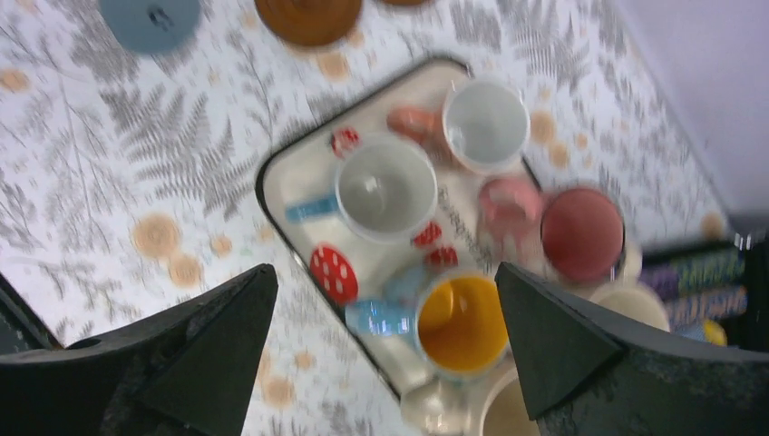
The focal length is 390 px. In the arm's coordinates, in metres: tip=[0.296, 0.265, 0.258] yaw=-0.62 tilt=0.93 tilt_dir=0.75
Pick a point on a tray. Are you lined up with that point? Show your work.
Tray: at (295, 176)
Going straight down, the gripper lands at: (327, 249)
Offset right in the image ≈ -0.031 m
Offset up in the image ≈ 0.073 m
Image right, in the arm's axes = (cos(yaw), sin(yaw)) = (cos(-0.62), sin(-0.62)) = (0.814, -0.581)
Image up, in the arm's axes = (-sin(yaw), cos(yaw)) = (0.581, 0.814)
Move = offset right × image right + offset up × image up = -0.031 × (0.814, -0.581) + 0.073 × (0.581, 0.814) = (0.017, 0.077) m
Goal = tip + move = (0.296, 0.265) + (0.017, 0.077) = (0.313, 0.342) m
Length of the move = √(0.017² + 0.077²) = 0.079 m
Lined up (within 0.02 m)? 0.079 ≥ 0.02, so no
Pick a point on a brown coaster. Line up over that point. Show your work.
Brown coaster: at (311, 23)
Going straight down, the gripper lands at: (327, 249)
Offset right in the image ≈ -0.015 m
Offset up in the image ≈ 0.226 m
Image right, in the arm's axes = (cos(yaw), sin(yaw)) = (cos(-0.62), sin(-0.62)) = (0.814, -0.581)
Image up, in the arm's axes = (-sin(yaw), cos(yaw)) = (0.581, 0.814)
Move = offset right × image right + offset up × image up = -0.015 × (0.814, -0.581) + 0.226 × (0.581, 0.814) = (0.119, 0.193) m
Goal = tip + move = (0.296, 0.265) + (0.119, 0.193) = (0.415, 0.458) m
Length of the move = √(0.119² + 0.193²) = 0.227 m
Lined up before the move (within 0.02 m)? 0.227 ≥ 0.02, so no
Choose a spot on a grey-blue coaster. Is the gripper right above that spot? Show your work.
Grey-blue coaster: at (153, 24)
Going straight down, the gripper lands at: (327, 249)
Offset right in the image ≈ -0.159 m
Offset up in the image ≈ 0.211 m
Image right, in the arm's axes = (cos(yaw), sin(yaw)) = (cos(-0.62), sin(-0.62)) = (0.814, -0.581)
Image up, in the arm's axes = (-sin(yaw), cos(yaw)) = (0.581, 0.814)
Move = offset right × image right + offset up × image up = -0.159 × (0.814, -0.581) + 0.211 × (0.581, 0.814) = (-0.007, 0.264) m
Goal = tip + move = (0.296, 0.265) + (-0.007, 0.264) = (0.289, 0.529) m
Length of the move = √((-0.007)² + 0.264²) = 0.264 m
Lined up (within 0.02 m)? 0.264 ≥ 0.02, so no
